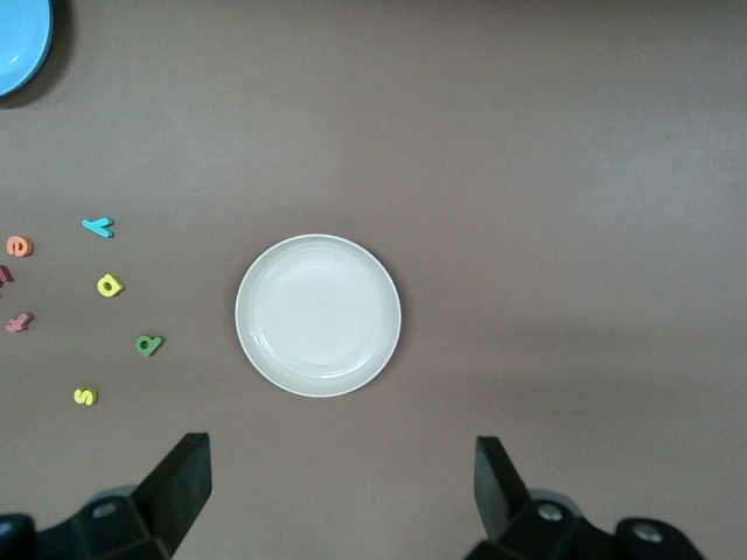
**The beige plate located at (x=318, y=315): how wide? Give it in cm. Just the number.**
20.2

